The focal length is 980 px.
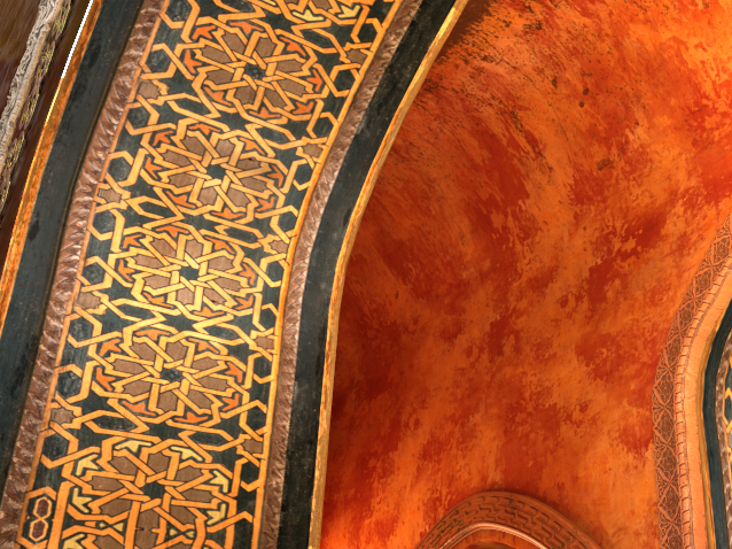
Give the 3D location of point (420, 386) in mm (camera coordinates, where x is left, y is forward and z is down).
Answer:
(-422, 7308, 829)

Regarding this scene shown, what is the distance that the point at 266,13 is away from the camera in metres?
3.60

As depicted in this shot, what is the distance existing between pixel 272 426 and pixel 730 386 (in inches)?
104

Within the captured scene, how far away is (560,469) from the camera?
563 centimetres

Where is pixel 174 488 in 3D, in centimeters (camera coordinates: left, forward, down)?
(59, 338, 70)

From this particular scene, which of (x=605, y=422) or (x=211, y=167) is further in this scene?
(x=605, y=422)

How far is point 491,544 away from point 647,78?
307cm

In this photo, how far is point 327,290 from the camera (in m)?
3.94

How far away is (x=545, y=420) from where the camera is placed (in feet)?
19.3

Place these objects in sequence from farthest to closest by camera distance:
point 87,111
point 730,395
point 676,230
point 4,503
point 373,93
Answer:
1. point 676,230
2. point 730,395
3. point 373,93
4. point 87,111
5. point 4,503

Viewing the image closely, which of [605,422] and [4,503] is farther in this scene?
[605,422]

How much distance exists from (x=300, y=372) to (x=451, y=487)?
313 centimetres

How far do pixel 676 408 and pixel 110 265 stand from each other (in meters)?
2.81

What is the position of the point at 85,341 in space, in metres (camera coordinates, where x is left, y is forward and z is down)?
(0.87, 3.43, 0.22)

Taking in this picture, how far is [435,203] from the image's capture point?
7031 millimetres

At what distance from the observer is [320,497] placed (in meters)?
3.61

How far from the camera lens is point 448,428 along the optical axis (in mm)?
6825

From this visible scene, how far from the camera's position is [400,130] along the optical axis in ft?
22.0

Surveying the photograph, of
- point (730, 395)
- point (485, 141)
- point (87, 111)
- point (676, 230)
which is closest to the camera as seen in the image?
point (87, 111)

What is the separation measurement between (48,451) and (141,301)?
59 centimetres

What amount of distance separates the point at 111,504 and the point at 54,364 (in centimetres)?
48

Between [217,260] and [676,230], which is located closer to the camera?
[217,260]

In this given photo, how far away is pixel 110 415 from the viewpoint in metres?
3.37
